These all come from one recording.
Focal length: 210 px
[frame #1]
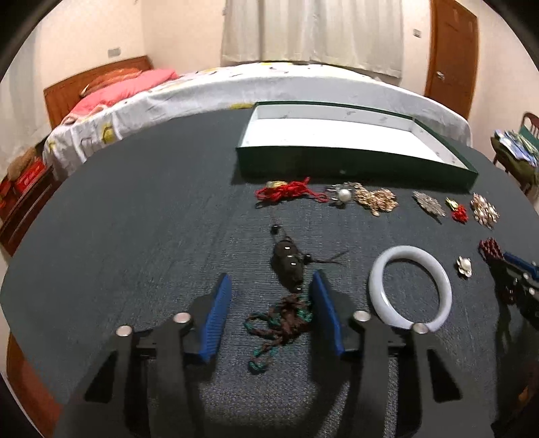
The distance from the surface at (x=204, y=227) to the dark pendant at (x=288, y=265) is 8 centimeters.
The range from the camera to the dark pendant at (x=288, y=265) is 12 centimeters.
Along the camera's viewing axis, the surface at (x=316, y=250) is 14 centimeters out.
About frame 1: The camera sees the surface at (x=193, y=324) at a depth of 7 centimeters.
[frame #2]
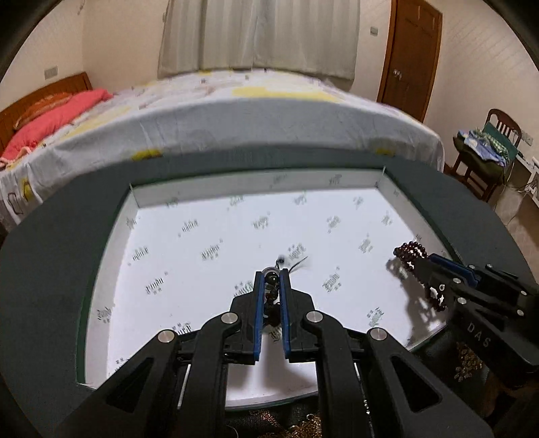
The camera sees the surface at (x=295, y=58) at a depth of 126 centimeters.
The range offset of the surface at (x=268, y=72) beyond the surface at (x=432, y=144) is 79 centimeters.
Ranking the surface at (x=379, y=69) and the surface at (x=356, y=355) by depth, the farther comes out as the surface at (x=379, y=69).
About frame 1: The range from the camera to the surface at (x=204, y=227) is 16 centimeters.
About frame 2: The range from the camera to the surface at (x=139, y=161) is 35 centimeters.
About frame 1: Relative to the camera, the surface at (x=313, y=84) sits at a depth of 47 centimeters.
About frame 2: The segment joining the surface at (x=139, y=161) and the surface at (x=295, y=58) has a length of 159 centimeters.
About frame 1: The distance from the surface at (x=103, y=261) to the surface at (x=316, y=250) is 19 centimeters.
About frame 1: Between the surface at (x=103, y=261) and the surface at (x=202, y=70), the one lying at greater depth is the surface at (x=202, y=70).
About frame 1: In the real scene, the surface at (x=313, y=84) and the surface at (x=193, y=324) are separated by 61 centimeters, point to point.
